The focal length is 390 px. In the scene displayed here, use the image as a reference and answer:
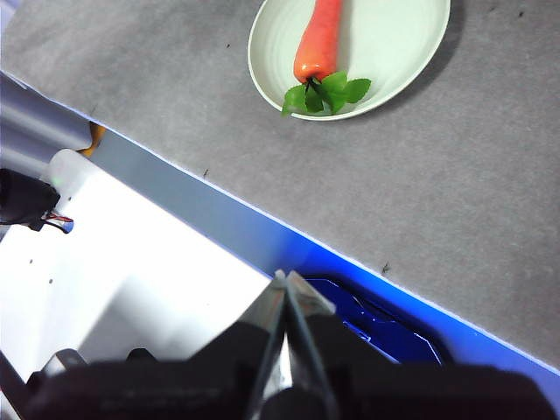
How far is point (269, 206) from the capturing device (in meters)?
0.385

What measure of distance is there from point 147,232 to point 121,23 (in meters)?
0.321

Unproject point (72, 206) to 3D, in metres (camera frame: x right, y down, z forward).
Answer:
(-0.260, -0.002, 0.480)

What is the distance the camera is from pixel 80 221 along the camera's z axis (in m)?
0.468

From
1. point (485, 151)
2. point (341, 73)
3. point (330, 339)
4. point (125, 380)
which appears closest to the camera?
point (125, 380)

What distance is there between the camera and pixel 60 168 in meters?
0.507

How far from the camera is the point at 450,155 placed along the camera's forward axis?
0.331m

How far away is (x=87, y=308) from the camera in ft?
1.408

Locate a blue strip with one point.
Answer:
(262, 236)

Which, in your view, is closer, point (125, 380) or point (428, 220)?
point (125, 380)

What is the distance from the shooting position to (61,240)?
0.473m

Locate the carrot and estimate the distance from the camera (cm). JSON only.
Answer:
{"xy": [318, 40], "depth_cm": 36.7}

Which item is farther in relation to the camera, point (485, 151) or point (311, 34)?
point (311, 34)

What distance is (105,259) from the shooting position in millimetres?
438

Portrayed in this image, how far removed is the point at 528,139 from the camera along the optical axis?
12.19 inches

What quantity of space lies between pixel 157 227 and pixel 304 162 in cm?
17.3

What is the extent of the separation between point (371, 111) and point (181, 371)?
34.8 centimetres

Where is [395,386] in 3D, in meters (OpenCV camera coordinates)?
(0.015, 0.024, 0.054)

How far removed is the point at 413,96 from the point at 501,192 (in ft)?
0.376
